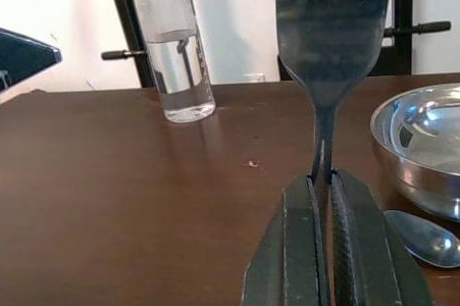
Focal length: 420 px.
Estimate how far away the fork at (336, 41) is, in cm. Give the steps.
True size ≈ 2.9 cm
Opposite edges: (277, 39), (380, 44)
Size in pixels = √((380 - 277)² + (44 - 39)²) = 103 px
Depth = focal length × true size / size in pixels = 420 × 2.9 / 103 = 11.8 cm
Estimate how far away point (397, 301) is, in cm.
6.7
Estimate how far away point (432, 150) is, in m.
0.34
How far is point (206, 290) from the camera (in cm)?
28.5
